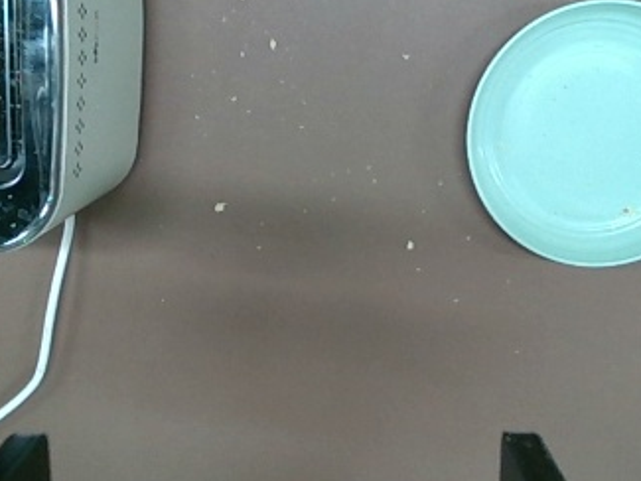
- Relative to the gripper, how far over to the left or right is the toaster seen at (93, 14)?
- left by 12.7 cm
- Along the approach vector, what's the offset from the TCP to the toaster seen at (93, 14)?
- 29.8 cm
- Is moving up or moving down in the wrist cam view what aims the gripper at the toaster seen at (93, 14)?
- up
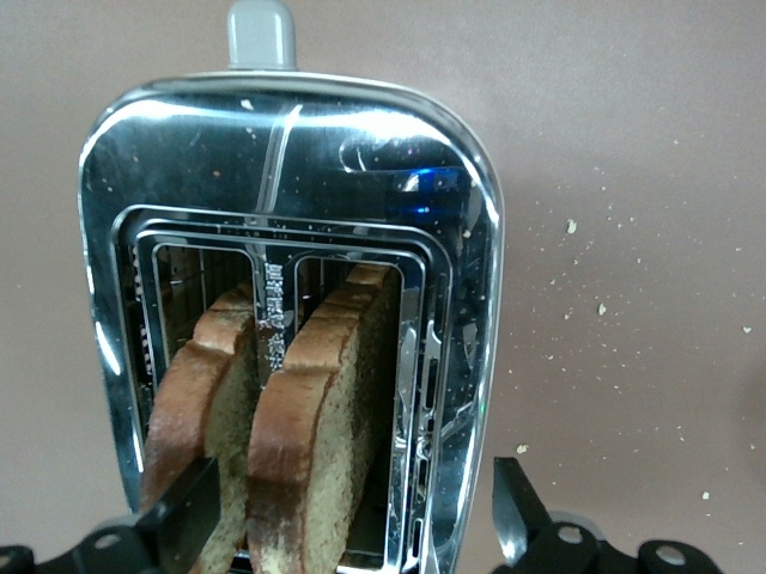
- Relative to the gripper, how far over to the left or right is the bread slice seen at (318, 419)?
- left by 1.0 cm
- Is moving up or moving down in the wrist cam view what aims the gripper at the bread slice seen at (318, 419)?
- up
